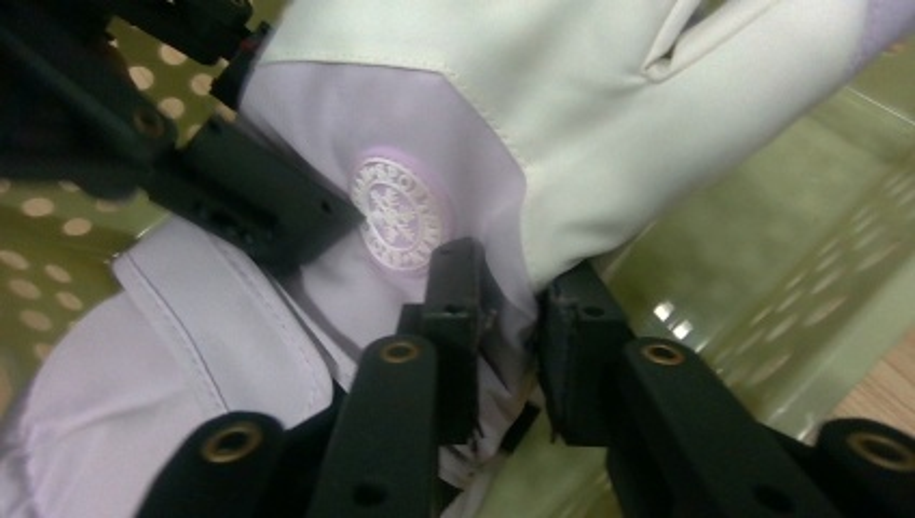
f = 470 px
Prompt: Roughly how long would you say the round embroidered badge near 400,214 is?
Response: Around 2.3 centimeters, longest side.

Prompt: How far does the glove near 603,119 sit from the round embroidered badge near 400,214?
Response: Just about 4.1 centimeters.

